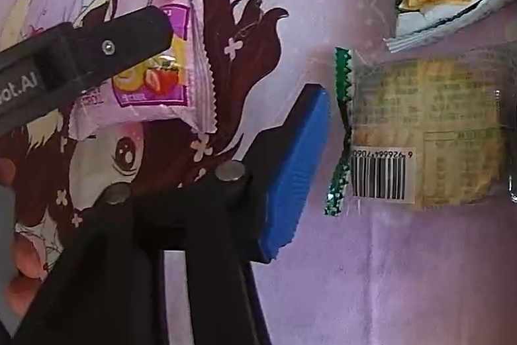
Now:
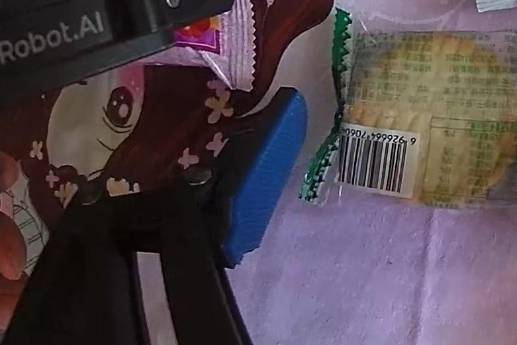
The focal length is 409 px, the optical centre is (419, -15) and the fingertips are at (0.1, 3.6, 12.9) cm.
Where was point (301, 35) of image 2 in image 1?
[257, 83]
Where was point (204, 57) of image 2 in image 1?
[175, 110]
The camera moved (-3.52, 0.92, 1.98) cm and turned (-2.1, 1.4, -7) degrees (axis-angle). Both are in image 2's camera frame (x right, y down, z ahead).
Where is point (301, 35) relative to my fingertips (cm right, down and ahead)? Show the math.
Match in image 1: (257, 83)
Lens distortion: too large to triangulate
Estimated depth ~ 14.4 cm
Right of the camera ~ -4.3 cm
Down from the camera ~ 1.8 cm
Offset = (right, down, depth) - fingertips = (-4.3, 1.8, 14.4) - (0.1, 3.6, 12.9) = (-4.4, -1.8, 1.5) cm
Between the fingers? no
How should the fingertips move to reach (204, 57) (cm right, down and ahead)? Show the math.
Match in image 1: (175, 110)
Lens distortion: too large to triangulate
Estimated depth ~ 11.3 cm
Right of the camera ~ -6.7 cm
Down from the camera ~ 2.2 cm
Offset = (right, down, depth) - fingertips = (-6.7, 2.2, 11.3) - (0.1, 3.6, 12.9) = (-6.8, -1.4, -1.6) cm
Between the fingers? no
